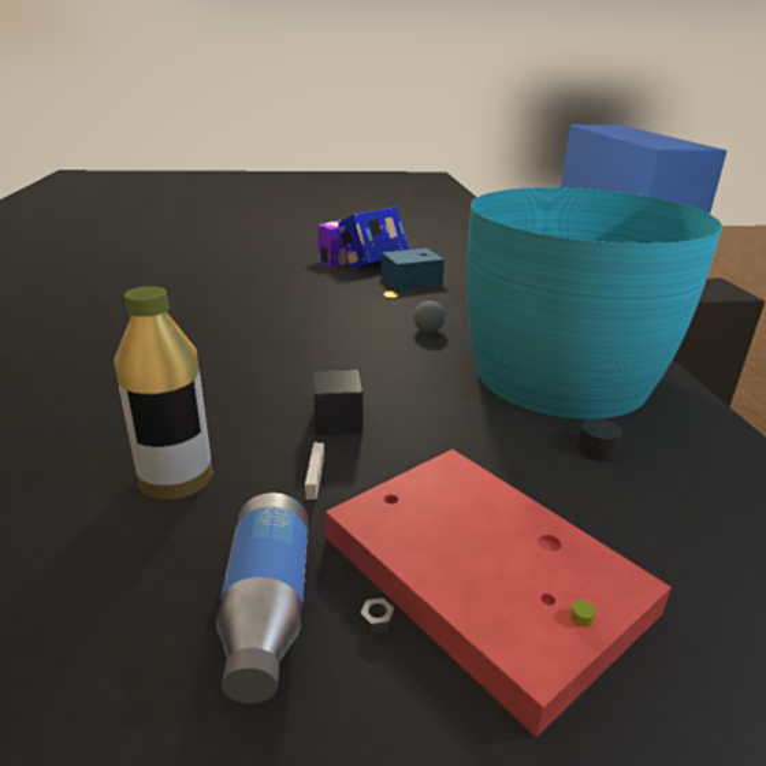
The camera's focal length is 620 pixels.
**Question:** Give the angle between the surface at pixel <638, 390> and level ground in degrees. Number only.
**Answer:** 75

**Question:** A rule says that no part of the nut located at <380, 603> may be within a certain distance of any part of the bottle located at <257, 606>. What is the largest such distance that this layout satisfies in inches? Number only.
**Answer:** 1.5

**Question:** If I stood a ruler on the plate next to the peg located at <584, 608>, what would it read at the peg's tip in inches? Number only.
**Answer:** 0.3

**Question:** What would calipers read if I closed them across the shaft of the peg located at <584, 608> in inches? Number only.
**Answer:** 0.5

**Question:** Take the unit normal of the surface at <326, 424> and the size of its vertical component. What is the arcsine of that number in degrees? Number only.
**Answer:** 0

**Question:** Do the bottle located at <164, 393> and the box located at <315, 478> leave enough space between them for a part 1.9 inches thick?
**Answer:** Yes.

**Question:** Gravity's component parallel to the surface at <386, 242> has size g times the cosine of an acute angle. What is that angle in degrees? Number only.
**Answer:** 28

